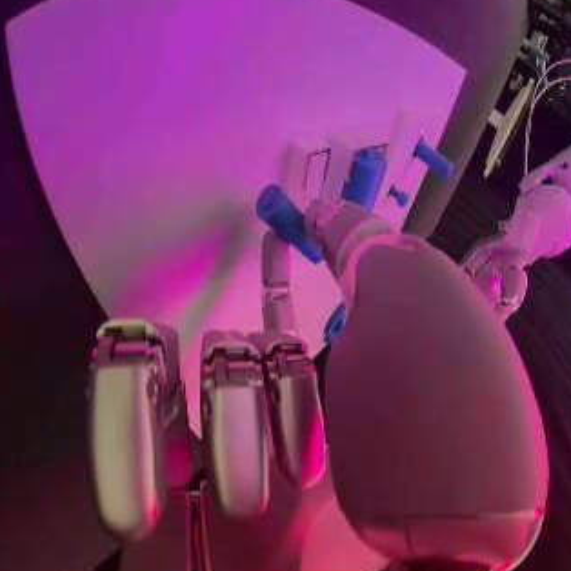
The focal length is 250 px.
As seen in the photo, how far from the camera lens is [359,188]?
0.151m

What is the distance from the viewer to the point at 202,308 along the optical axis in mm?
152

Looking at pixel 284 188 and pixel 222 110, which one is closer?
pixel 222 110

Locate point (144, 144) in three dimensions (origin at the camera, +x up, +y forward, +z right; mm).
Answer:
(44, 83, -56)

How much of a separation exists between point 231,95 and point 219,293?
0.310 ft

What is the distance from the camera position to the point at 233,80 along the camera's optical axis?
0.302 feet

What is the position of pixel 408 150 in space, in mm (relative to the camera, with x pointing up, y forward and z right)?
(117, 222, 125)

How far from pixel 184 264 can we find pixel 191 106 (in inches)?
2.51

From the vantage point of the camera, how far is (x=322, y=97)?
4.93 inches

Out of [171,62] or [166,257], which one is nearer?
[171,62]

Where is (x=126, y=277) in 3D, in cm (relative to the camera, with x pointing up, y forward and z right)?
(0.4, 10.5, -7.6)

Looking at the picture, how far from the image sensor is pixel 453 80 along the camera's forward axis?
209 millimetres

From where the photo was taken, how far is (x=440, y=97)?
211mm

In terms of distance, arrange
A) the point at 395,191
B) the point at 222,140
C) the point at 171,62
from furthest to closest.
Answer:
the point at 395,191 → the point at 222,140 → the point at 171,62

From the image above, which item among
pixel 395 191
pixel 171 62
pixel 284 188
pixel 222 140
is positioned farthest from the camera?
pixel 395 191

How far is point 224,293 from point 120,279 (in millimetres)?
69

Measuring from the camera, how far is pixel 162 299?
0.127 meters

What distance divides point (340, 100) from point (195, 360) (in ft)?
0.562

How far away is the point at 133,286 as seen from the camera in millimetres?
110

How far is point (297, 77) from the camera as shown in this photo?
0.109m

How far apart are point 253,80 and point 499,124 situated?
166.3cm

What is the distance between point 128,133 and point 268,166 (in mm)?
73

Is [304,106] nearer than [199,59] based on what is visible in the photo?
No
